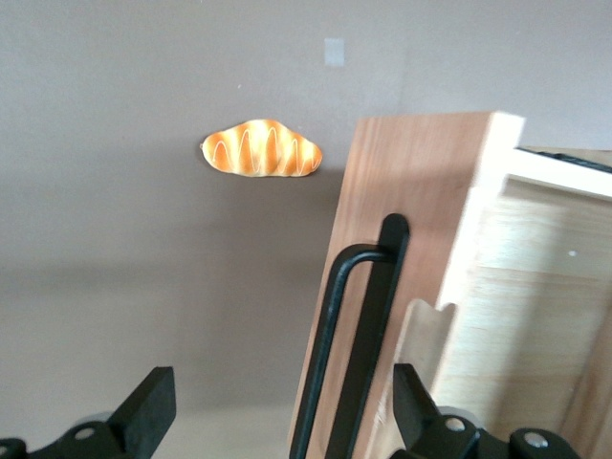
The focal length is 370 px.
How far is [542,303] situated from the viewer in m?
0.34

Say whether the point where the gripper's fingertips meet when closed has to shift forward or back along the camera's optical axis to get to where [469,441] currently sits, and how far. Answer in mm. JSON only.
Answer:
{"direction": "back", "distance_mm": 68}

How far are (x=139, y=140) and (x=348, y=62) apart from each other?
0.26 meters

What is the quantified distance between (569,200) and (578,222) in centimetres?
2.6

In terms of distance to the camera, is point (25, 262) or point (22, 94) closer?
point (22, 94)

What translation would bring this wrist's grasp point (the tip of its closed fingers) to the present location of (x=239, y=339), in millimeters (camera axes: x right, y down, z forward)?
(-80, 87, 330)

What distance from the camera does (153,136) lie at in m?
0.40

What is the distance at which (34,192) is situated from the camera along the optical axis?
1.256 ft

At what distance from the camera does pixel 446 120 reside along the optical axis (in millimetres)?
180

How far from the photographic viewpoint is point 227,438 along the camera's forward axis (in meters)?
0.53

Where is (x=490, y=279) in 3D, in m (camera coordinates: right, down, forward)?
(0.153, 0.038, 0.311)

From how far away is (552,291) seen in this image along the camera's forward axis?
33.6 cm

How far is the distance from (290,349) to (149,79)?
1.235 feet

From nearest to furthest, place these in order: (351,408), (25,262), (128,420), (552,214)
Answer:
(128,420) < (351,408) < (552,214) < (25,262)

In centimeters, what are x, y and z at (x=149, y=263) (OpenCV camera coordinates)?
(-18.7, 3.3, 43.4)

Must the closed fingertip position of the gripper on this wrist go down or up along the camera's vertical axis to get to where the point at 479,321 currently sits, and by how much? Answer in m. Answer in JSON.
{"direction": "down", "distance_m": 0.023}

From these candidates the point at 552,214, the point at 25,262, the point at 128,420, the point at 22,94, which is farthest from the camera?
the point at 25,262

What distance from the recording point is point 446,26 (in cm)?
46.0

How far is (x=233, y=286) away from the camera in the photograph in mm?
471

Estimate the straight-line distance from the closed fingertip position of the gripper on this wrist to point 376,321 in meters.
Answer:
0.07

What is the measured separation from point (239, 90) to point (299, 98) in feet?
0.23

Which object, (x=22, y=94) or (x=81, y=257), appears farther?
(x=81, y=257)

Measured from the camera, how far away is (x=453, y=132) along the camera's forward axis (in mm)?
174

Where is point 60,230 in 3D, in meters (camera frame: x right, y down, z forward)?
(-0.269, -0.005, 0.399)

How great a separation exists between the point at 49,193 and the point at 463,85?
0.51m

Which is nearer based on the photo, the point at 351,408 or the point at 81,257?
the point at 351,408

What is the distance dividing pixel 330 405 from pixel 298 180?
0.908ft
